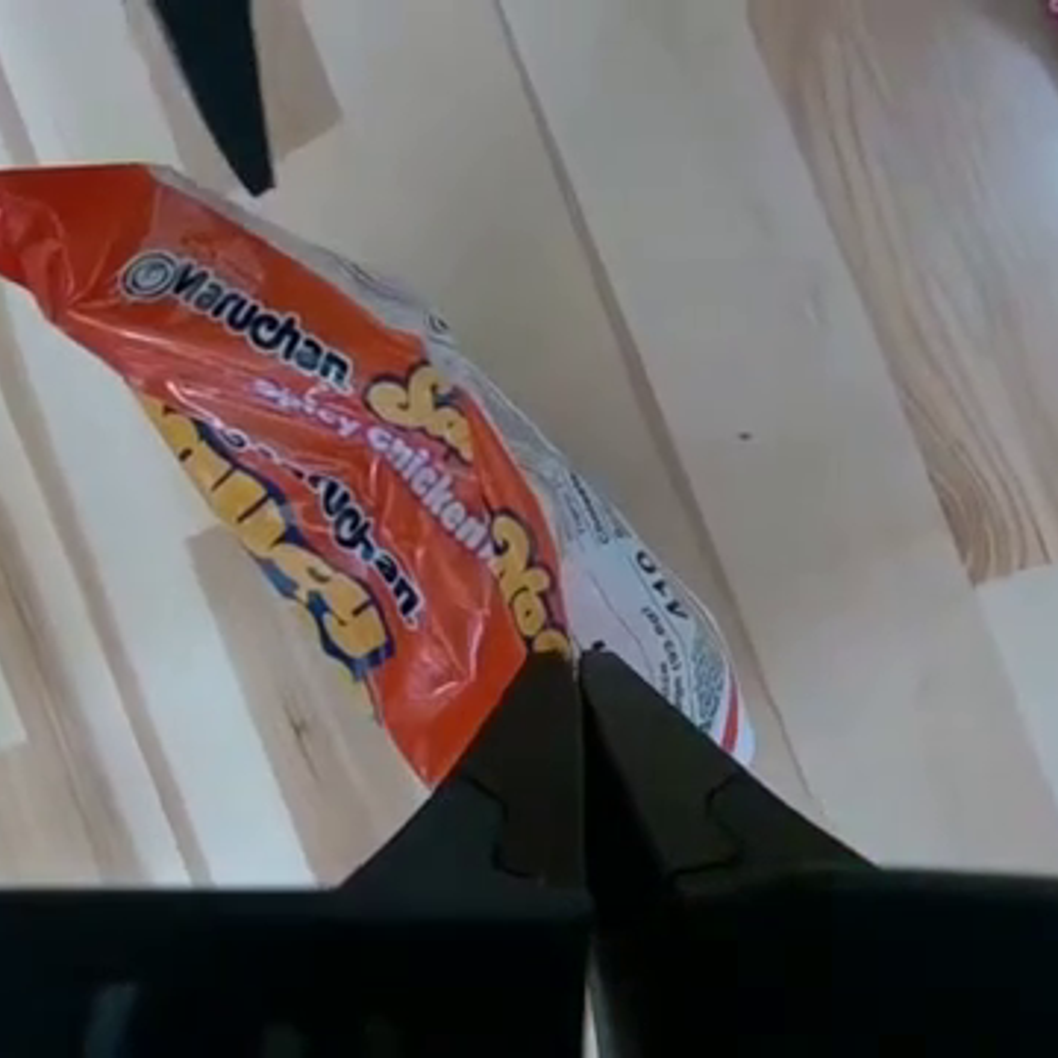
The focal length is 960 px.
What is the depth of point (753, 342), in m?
0.193
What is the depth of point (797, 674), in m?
0.199
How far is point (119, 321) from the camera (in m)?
0.127
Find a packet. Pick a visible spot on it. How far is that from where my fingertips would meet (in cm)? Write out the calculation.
Where the fingertips would meet: pixel (561, 696), depth ≈ 10.9 cm
Packet: pixel (418, 524), depth ≈ 12.4 cm
Ahead = object depth - fingertip depth = 12.4 - 10.9 = 1.5 cm
Right of the fingertips ≈ -1.7 cm
Down from the fingertips ≈ -2.0 cm
Straight-line distance = √(ahead² + right² + down²) = √(1.5² + (-1.7)² + (-2.0)²) = 3.0 cm
